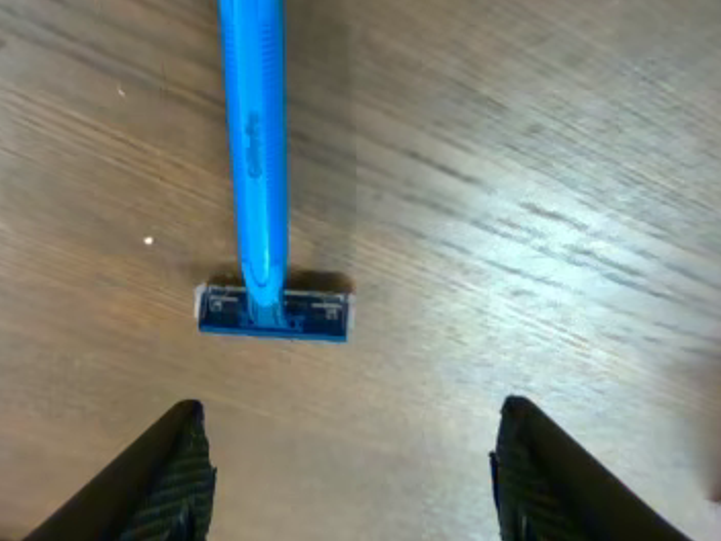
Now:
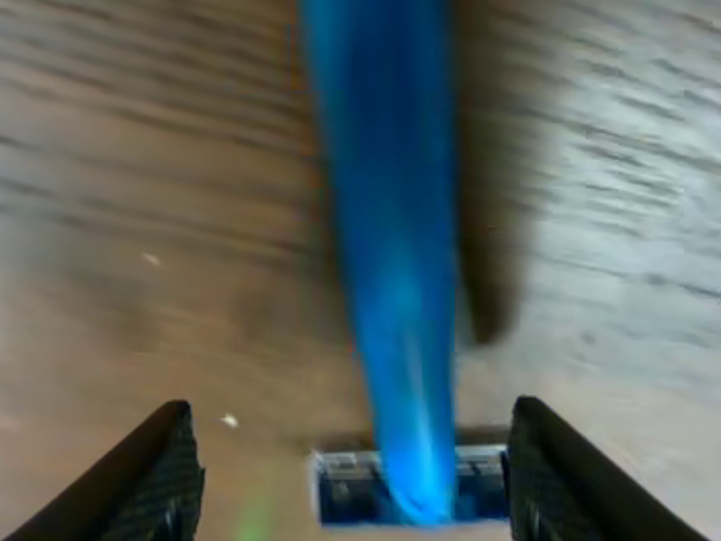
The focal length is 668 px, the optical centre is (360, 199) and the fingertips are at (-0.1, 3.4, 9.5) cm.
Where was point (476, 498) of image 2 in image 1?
[305, 319]
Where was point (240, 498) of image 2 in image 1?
[146, 306]
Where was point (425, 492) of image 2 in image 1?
[267, 294]
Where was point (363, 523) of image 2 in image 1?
[228, 329]
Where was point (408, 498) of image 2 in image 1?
[254, 303]
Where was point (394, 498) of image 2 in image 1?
[248, 309]
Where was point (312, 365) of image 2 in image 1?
[207, 195]
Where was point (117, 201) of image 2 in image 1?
[110, 49]
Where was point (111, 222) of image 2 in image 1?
[105, 63]
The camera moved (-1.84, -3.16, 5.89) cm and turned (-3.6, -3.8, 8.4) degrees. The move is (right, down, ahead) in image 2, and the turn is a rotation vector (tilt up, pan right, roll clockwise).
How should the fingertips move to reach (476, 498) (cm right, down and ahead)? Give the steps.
In image 1: (305, 319)
Lens distortion: small
Corrected for the turn = (305, 319) rotated by (3.6, 3.8, -8.4) degrees = (364, 279)
Shift in y = 279 − 498 = -219 px
Pixels from centre = 279 − 199 = 80 px
Depth = (focal length × move down − pixels from centre × move ahead) ÷ shift = (668 × (-3.16) − 80 × 5.89) ÷ (-219) = (-2110.88 − 471.2) ÷ (-219) = -2582.08 ÷ (-219) = 11.8 cm
Right of the camera = (x − centre x) × depth ÷ focal length = (476 − 360) × 11.8 ÷ 668 = 2.0 cm
Down from the camera = (y − centre y) × depth ÷ focal length = (498 − 199) × 11.8 ÷ 668 = 5.3 cm
From the fingertips = (right, down, depth) − fingertips = (2.0, 5.3, 11.8) − (-0.1, 3.4, 9.5) = (2.1, 1.9, 2.3) cm
Between the fingers? no
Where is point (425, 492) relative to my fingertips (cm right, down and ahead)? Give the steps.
In image 1: (267, 294)
Lens distortion: small
Corrected for the turn = (267, 294) rotated by (3.6, 3.8, -8.4) degrees = (324, 260)
Shift in y = 260 − 492 = -232 px
Pixels from centre = 260 − 199 = 61 px
Depth = (focal length × move down − pixels from centre × move ahead) ÷ shift = (668 × (-3.16) − 61 × 5.89) ÷ (-232) = (-2110.88 − 359.29) ÷ (-232) = -2470.17 ÷ (-232) = 10.6 cm
Right of the camera = (x − centre x) × depth ÷ focal length = (425 − 360) × 10.6 ÷ 668 = 1.0 cm
Down from the camera = (y − centre y) × depth ÷ focal length = (492 − 199) × 10.6 ÷ 668 = 4.6 cm
From the fingertips = (right, down, depth) − fingertips = (1.0, 4.6, 10.6) − (-0.1, 3.4, 9.5) = (1.1, 1.2, 1.1) cm
Between the fingers? maybe
